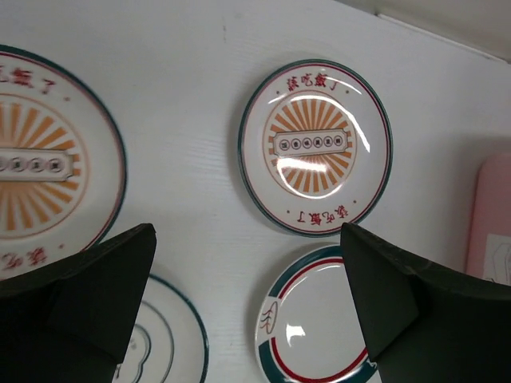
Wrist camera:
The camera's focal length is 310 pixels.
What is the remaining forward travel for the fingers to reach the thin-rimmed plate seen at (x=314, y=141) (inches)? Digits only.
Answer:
6.7
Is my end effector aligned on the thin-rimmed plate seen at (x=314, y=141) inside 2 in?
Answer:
no
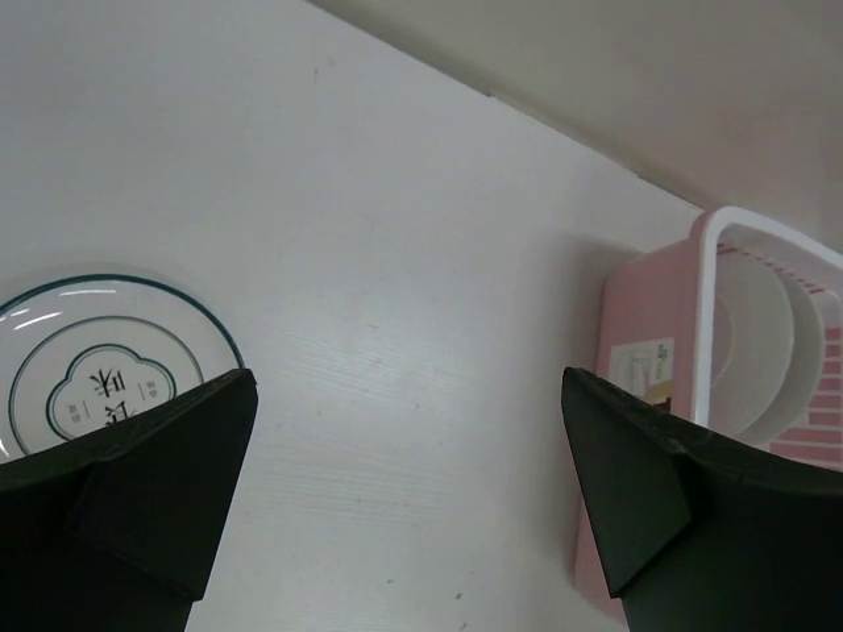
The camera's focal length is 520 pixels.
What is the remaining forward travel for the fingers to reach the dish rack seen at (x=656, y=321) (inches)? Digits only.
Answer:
8.9
